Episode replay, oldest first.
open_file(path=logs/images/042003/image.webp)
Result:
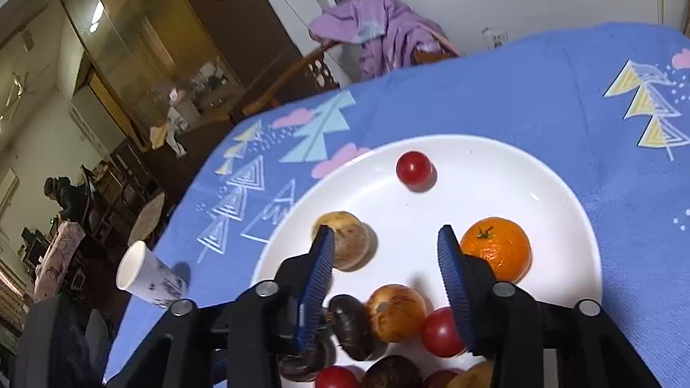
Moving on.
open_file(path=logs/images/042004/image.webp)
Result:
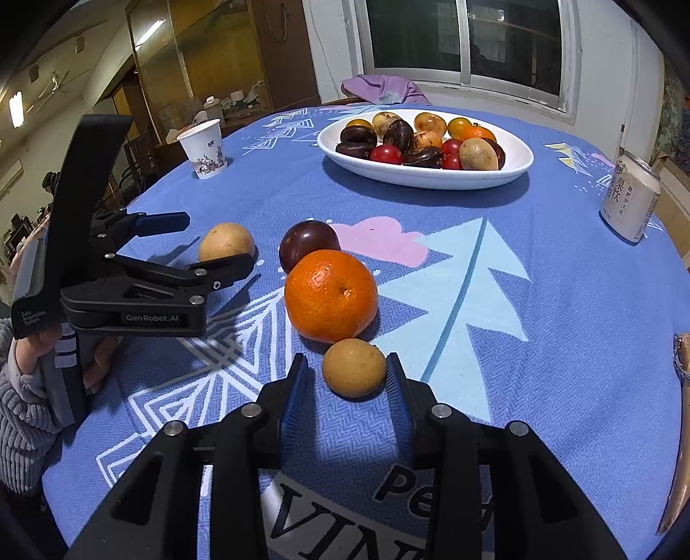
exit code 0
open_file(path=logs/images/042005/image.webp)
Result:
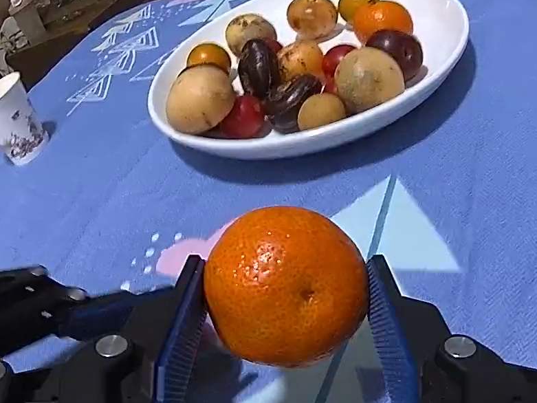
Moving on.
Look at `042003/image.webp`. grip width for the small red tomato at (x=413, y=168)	3.0 cm
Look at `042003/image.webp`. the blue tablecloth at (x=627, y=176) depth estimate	18.5 cm
